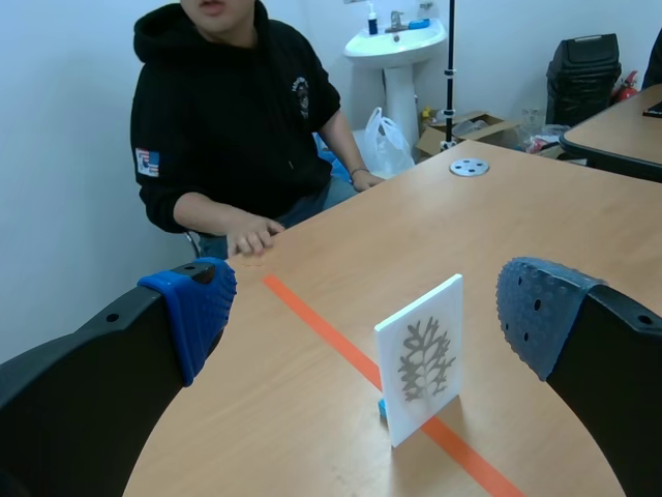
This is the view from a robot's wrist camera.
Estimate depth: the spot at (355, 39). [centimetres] That's 230.3 centimetres.
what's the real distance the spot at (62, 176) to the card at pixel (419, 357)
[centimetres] It comes to 85.3 centimetres.
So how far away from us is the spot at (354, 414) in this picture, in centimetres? I'd estimate 40.3 centimetres.
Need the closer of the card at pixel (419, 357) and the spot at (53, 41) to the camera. the card at pixel (419, 357)
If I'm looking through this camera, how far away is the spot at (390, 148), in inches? I'd estimate 82.8 inches.
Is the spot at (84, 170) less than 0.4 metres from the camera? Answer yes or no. no
